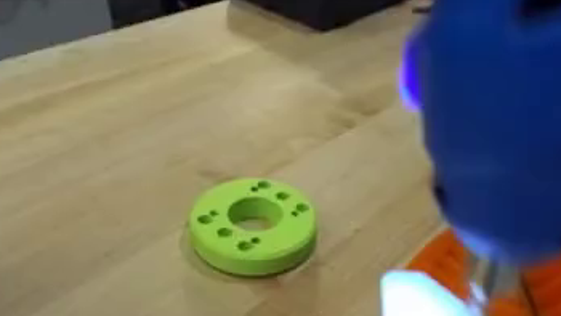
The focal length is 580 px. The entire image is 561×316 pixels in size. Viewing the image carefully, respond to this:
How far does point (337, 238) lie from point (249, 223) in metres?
0.07

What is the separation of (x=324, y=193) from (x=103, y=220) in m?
0.17

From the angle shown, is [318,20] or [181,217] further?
[318,20]

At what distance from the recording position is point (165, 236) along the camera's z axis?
42.0 cm

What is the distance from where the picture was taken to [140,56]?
0.66 metres

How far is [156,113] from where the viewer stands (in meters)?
0.56

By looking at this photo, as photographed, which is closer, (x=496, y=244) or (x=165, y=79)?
(x=496, y=244)

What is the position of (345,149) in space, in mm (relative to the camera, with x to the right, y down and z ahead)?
(59, -7, 526)

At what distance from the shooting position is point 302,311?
365 mm

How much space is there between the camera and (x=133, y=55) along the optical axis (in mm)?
657

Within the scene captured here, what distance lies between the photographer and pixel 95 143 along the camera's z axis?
51.3 centimetres

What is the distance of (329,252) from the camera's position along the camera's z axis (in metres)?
0.41

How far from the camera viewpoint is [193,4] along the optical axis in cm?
300.6

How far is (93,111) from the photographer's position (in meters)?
0.56

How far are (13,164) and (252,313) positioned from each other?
0.24 m

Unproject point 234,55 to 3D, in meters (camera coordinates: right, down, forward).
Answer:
(-0.049, -0.113, 0.675)

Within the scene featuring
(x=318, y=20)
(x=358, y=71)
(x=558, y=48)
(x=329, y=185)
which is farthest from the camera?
(x=318, y=20)

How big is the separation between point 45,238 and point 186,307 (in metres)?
0.12

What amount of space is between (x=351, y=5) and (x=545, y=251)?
0.71 m

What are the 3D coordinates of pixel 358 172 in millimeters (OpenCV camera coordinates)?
(67, 12, 498)

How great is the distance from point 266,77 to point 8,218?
0.975ft

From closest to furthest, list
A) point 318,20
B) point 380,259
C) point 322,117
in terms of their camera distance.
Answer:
point 380,259 < point 322,117 < point 318,20
